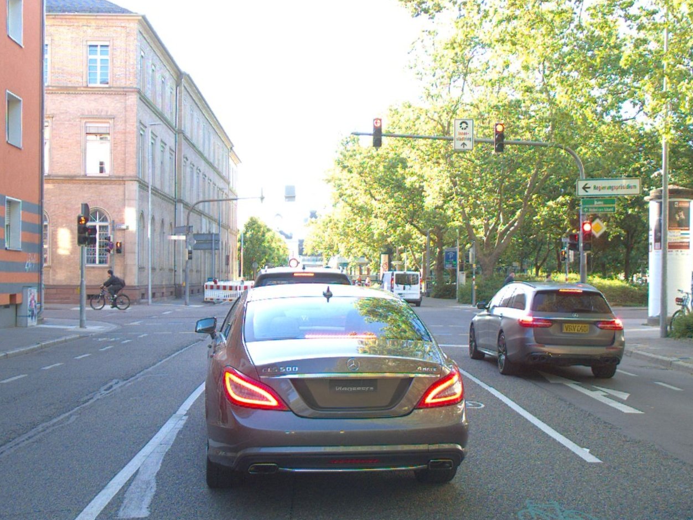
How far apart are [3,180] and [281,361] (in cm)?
2031

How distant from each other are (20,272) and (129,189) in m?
19.2

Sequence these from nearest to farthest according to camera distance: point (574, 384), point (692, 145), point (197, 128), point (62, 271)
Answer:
point (574, 384), point (62, 271), point (692, 145), point (197, 128)

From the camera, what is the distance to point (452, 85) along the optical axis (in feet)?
166

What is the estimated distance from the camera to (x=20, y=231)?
2536 cm

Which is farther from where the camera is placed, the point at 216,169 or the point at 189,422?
the point at 216,169

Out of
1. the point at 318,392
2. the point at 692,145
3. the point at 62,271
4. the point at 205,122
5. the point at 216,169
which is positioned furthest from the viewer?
the point at 216,169

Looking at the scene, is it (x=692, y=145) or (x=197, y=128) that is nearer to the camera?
(x=692, y=145)

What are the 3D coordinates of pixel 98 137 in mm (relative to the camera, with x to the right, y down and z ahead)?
(-12285, -5776, 44292)

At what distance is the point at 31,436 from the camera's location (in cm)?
883

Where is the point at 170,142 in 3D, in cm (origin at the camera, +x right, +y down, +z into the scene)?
(-1070, -679, 5415)

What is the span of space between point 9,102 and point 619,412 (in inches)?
803

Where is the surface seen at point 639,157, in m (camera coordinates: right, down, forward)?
(17.64, -5.88, 54.12)

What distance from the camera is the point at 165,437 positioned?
28.2 ft

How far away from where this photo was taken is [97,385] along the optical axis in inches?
503

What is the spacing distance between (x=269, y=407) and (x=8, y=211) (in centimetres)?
2069

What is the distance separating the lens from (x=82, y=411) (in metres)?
10.4

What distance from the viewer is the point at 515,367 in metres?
14.5

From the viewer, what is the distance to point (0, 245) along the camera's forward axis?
23.6m

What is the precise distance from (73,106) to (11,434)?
1481 inches

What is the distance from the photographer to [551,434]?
29.1ft

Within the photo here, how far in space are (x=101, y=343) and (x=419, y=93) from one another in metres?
30.6
